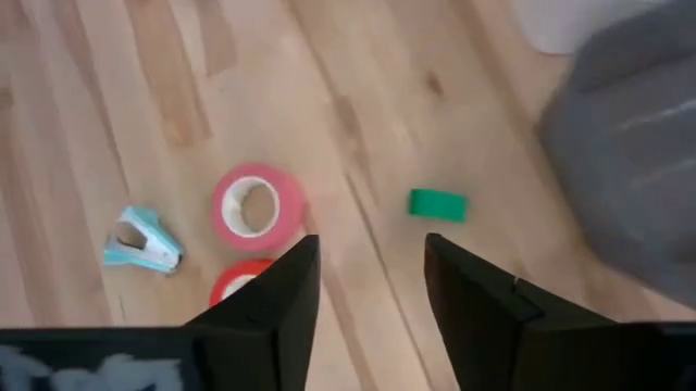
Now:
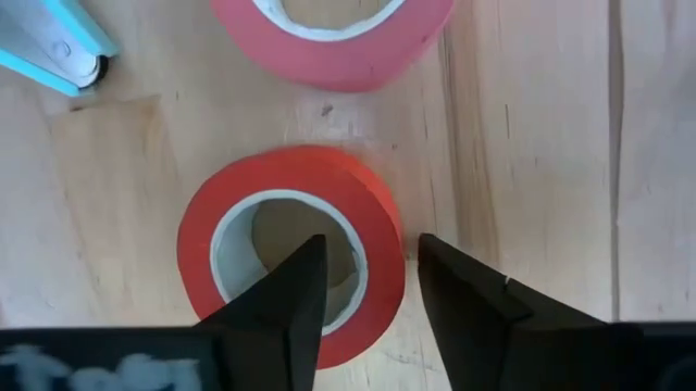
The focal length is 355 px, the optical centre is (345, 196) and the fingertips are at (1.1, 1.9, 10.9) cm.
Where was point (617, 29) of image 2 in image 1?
[366, 217]
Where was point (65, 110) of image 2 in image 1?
[163, 278]
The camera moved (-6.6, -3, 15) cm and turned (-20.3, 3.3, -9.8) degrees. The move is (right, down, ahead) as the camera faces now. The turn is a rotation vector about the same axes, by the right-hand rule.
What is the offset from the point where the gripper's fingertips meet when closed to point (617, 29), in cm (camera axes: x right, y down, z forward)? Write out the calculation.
Match in image 1: (366, 217)
Lens distortion: small
Corrected for the turn = (366, 217) rotated by (20.3, -3.3, 9.8) degrees = (353, 90)
Disparity in x = 353 − 617 = -264 px
Pixels from centre = 353 − 345 = 8 px
Depth = (focal length × move right − pixels from centre × move ahead) ÷ disparity = (355 × (-6.6) − 8 × 15) ÷ (-264) = (-2343 − 120) ÷ (-264) = -2463 ÷ (-264) = 9.3 cm
Right of the camera = (x − centre x) × depth ÷ focal length = (617 − 345) × 9.3 ÷ 355 = 7.1 cm
Down from the camera = (y − centre y) × depth ÷ focal length = (29 − 196) × 9.3 ÷ 355 = -4.4 cm
Offset = (right, down, depth) − fingertips = (7.1, -4.4, 9.3) − (1.1, 1.9, 10.9) = (6.0, -6.3, -1.6) cm
Would the fingertips close on that exact spot? no
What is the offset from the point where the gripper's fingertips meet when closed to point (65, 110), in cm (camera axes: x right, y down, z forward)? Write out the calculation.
Match in image 1: (163, 278)
Lens distortion: small
Corrected for the turn = (163, 278) rotated by (20.3, -3.3, 9.8) degrees = (136, 117)
Disparity in x = 136 − 65 = 71 px
Pixels from centre = 136 − 345 = -209 px
Depth = (focal length × move right − pixels from centre × move ahead) ÷ disparity = (355 × (-6.6) − (-209) × 15) ÷ 71 = (-2343 − (-3135)) ÷ 71 = 792 ÷ 71 = 11.2 cm
Right of the camera = (x − centre x) × depth ÷ focal length = (65 − 345) × 11.2 ÷ 355 = -8.8 cm
Down from the camera = (y − centre y) × depth ÷ focal length = (110 − 196) × 11.2 ÷ 355 = -2.7 cm
Offset = (right, down, depth) − fingertips = (-8.8, -2.7, 11.2) − (1.1, 1.9, 10.9) = (-9.9, -4.6, 0.3) cm
Would the fingertips close on that exact spot? no
